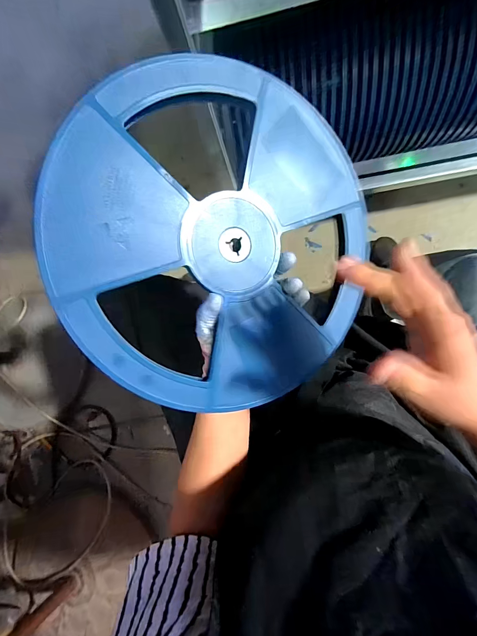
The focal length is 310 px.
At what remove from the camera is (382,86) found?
536 millimetres

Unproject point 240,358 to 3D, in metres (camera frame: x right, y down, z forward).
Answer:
(0.002, 0.041, 0.314)

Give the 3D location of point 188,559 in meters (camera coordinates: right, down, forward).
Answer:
(-0.046, 0.224, 0.286)

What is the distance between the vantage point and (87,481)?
940mm

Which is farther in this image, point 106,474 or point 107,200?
point 106,474

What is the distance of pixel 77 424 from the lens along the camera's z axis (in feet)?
3.165

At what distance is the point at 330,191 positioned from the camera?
0.340 metres

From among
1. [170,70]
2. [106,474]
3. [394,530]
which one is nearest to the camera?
[394,530]

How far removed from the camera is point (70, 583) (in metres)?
0.837

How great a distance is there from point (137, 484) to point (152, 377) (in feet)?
2.688

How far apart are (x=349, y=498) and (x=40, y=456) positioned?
3.414 ft

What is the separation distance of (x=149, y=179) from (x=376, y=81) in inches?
19.85

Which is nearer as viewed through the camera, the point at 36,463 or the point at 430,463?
the point at 430,463

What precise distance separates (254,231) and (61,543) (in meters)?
1.126

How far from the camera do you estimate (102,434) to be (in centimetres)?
95.0

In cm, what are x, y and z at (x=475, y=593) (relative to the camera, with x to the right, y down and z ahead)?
(13.9, 16.2, 18.1)

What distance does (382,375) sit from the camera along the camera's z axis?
0.641 feet

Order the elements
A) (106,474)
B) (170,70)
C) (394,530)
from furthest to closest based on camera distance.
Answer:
(106,474), (170,70), (394,530)

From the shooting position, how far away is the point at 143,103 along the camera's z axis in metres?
0.261

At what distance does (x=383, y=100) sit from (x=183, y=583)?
74.1 cm

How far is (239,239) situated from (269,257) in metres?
0.037

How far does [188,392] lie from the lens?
29.5cm

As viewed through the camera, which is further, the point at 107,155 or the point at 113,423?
the point at 113,423
